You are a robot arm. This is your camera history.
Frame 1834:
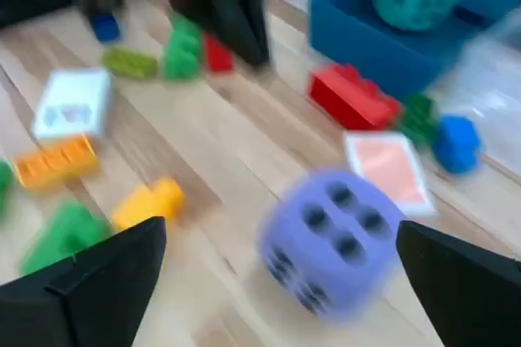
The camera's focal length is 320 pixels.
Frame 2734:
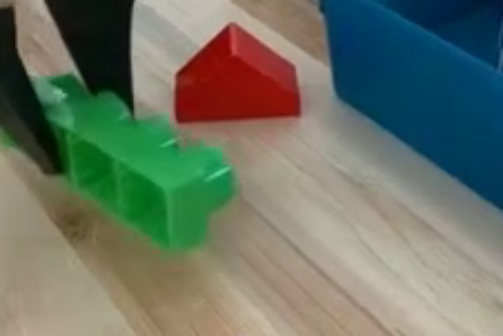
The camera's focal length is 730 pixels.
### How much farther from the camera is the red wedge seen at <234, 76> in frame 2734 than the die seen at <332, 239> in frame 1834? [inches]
6.3 inches.

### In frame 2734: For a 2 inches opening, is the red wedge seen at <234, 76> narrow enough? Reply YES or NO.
NO.

